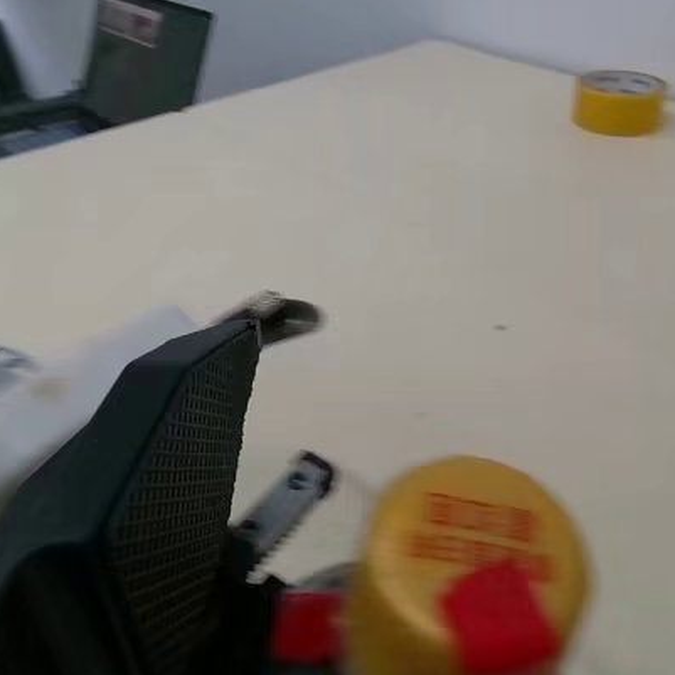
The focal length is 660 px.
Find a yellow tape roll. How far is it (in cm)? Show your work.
Position in the image: (616, 101)
Endpoints: (576, 103), (662, 103)
Apparent size = 662 − 576 = 86 px
Physical size ≈ 7.3 cm
Distance = focal length × physical size / apparent size = 660 × 7.3 / 86 = 56.0 cm
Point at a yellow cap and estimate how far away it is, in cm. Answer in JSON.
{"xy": [457, 514], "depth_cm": 10.6}
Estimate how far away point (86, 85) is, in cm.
91.2
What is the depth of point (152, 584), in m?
0.064
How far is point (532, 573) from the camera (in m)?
0.099
